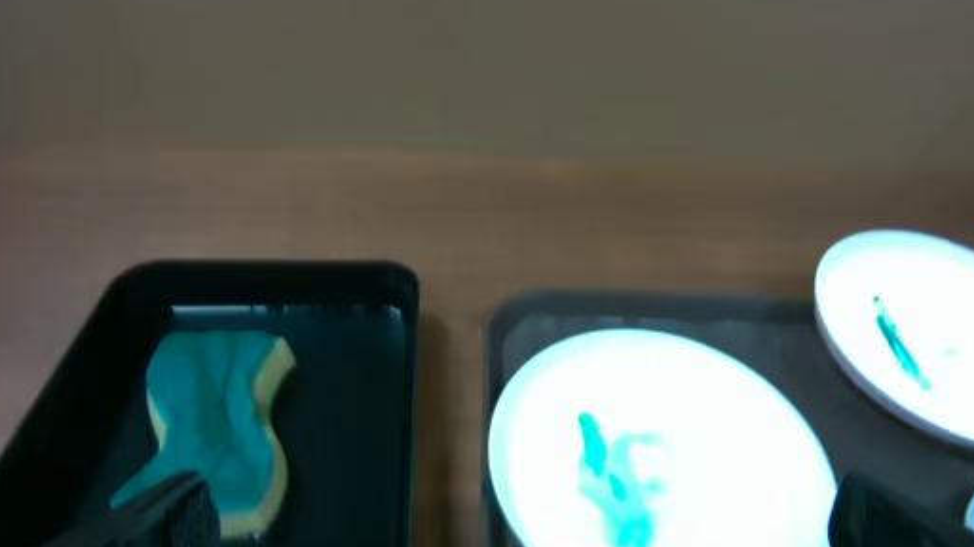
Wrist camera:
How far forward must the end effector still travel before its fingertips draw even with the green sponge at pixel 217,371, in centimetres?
20.4 cm
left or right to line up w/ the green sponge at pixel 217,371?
Left
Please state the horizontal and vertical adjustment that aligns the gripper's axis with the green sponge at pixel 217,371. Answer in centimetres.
Left 16.5 cm, down 11.4 cm
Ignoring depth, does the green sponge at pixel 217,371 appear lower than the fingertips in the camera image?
No
